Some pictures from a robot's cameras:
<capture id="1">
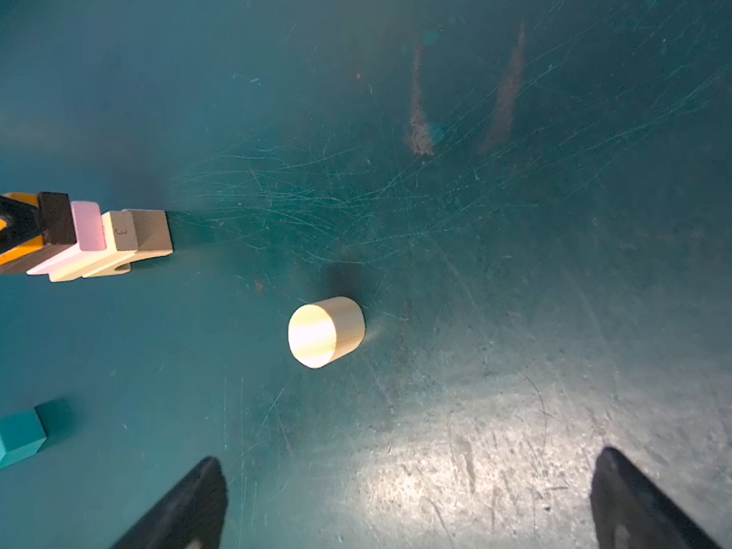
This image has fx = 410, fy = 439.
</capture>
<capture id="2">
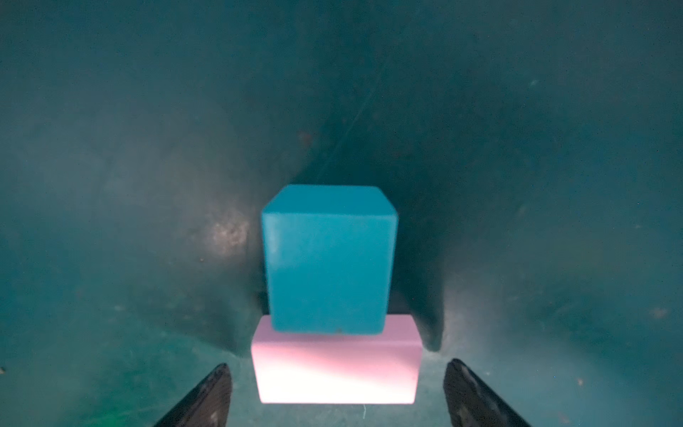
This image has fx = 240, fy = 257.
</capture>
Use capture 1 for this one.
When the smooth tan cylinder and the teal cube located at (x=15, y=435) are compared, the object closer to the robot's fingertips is the smooth tan cylinder.
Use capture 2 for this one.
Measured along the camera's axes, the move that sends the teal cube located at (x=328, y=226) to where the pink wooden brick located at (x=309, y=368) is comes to 0.8 cm left, 4.7 cm down and 3.5 cm forward.
